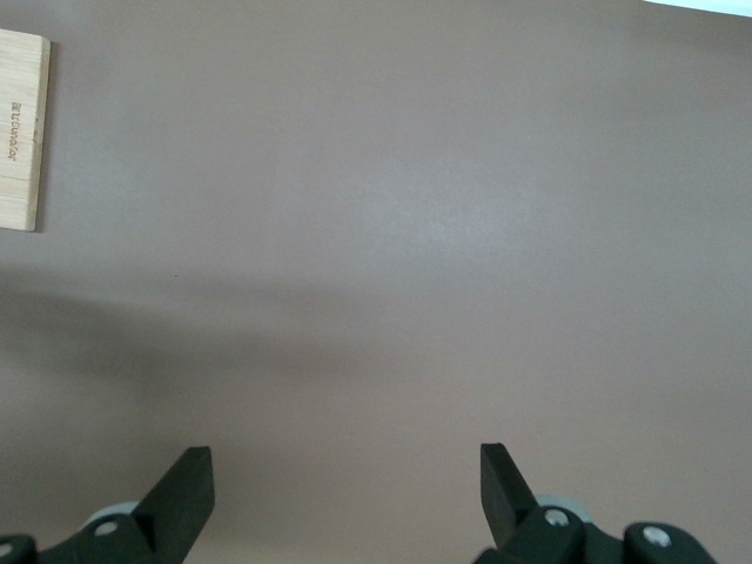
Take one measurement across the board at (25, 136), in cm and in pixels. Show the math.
True size ≈ 23.6 cm
Edge pixels: (25, 34), (25, 230)
Size in pixels = 230 - 34 = 196 px
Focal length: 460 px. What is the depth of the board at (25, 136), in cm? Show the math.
Distance from the camera = focal length * true size / size in pixels = 460 * 23.6 / 196 = 55.4 cm
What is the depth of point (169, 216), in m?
0.586
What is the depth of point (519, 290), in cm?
60.2
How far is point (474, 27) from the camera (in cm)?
57.1
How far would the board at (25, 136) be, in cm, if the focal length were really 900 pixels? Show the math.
Distance from the camera = focal length * true size / size in pixels = 900 * 23.6 / 196 = 108.4 cm
